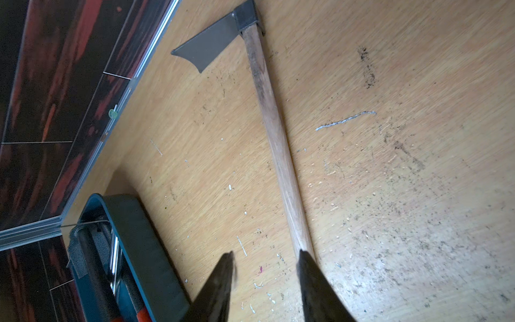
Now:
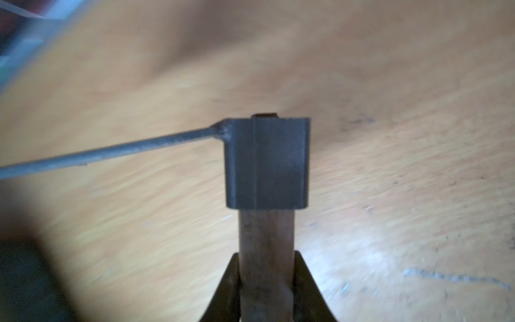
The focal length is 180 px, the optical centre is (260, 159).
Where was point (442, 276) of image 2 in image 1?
[336, 123]
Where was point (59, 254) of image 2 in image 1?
[146, 200]
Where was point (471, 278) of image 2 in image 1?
[352, 117]
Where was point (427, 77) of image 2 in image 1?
[297, 18]
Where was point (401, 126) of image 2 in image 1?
[291, 48]
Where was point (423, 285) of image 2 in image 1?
[328, 133]
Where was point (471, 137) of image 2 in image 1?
[326, 37]
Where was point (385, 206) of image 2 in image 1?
[295, 94]
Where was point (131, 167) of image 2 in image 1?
[174, 132]
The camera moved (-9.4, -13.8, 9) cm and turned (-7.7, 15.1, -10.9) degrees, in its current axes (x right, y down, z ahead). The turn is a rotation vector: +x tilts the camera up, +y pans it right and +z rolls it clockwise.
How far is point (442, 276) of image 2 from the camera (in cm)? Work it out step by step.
In image 1: (336, 123)
Lens distortion: small, but non-square pixels can throw off triangulation
Estimated depth: about 13.4 cm
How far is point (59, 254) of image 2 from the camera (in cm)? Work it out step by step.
In image 1: (146, 200)
Lens distortion: small, but non-square pixels can throw off triangulation
Estimated depth: about 23.6 cm
